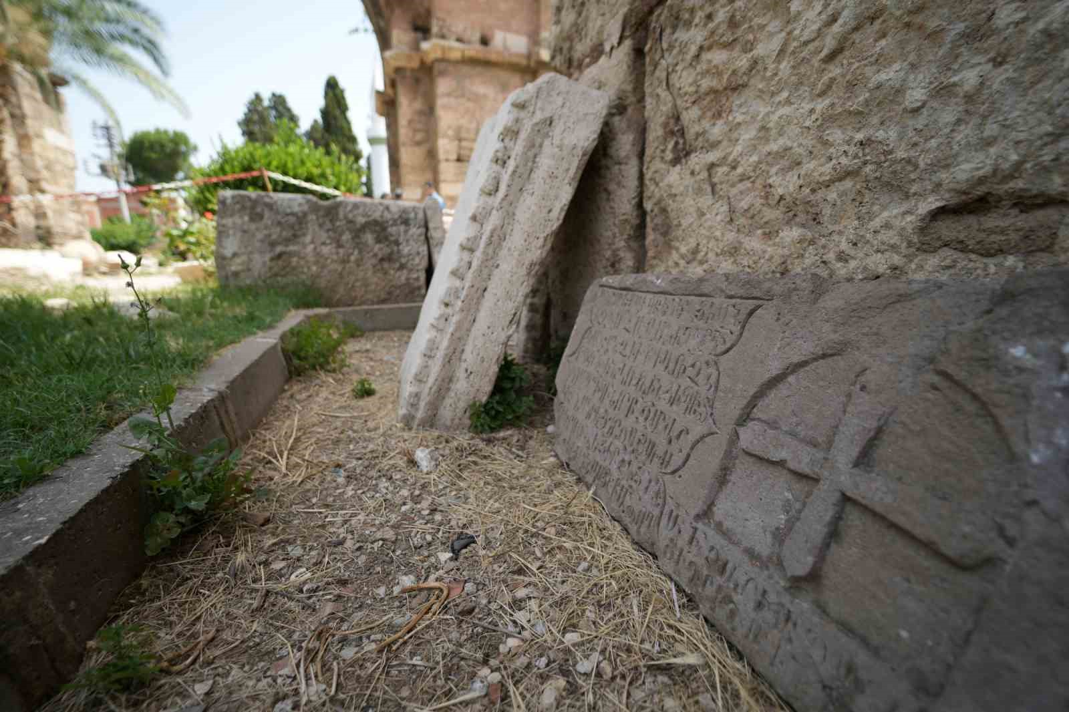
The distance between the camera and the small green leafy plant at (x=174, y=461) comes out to 93.8 cm.
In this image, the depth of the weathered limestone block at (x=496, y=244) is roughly 134.9 cm.
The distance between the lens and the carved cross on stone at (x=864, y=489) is 66.5 cm.
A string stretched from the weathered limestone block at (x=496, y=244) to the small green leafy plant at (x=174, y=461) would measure 82.2 cm.
